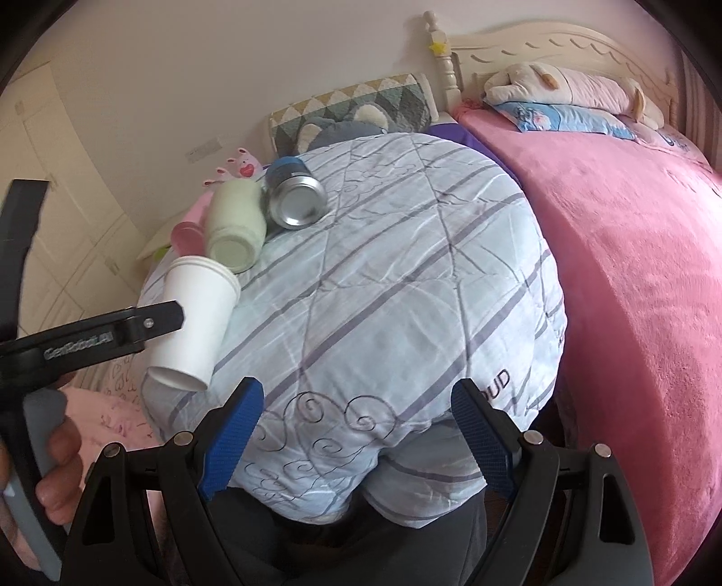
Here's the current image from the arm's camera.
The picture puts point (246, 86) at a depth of 95.7cm.
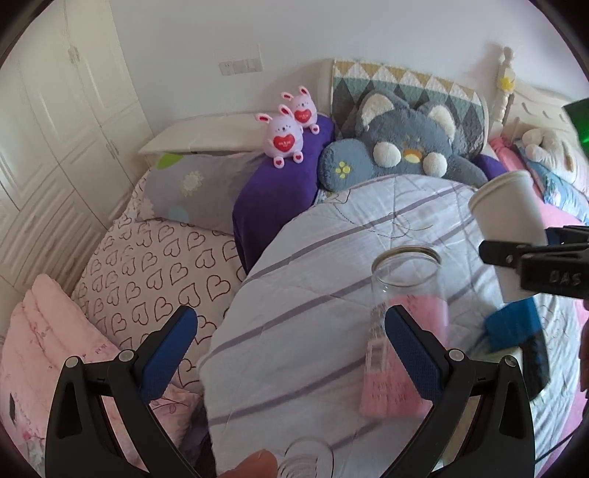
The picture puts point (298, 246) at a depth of 25.1cm.
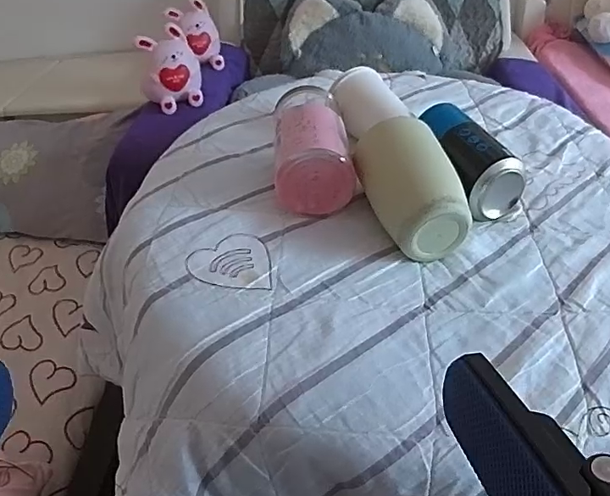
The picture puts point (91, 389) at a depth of 79.6cm.
